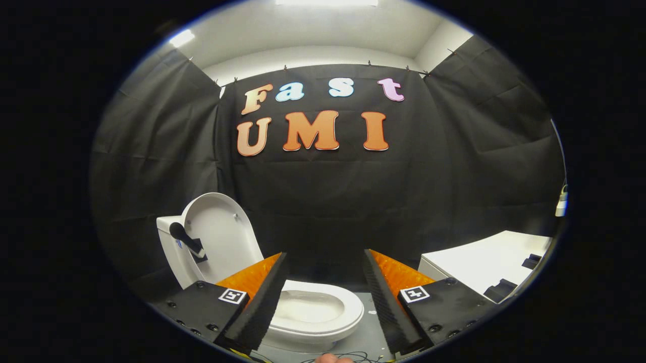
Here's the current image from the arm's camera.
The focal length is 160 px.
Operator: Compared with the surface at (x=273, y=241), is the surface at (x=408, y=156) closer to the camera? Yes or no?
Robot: yes
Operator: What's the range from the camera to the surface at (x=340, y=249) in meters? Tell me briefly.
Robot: 1.131 m from the camera.
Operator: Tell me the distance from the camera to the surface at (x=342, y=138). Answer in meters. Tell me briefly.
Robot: Depth: 1.132 m.
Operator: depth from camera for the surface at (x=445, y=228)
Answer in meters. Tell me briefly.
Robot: Roughly 0.936 m from the viewpoint.
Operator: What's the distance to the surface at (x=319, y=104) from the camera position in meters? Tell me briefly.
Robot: 1.174 m, roughly.
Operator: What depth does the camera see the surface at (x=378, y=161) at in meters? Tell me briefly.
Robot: I'd estimate 1.084 m.
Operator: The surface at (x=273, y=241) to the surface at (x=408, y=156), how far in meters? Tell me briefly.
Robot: It's about 1.303 m.
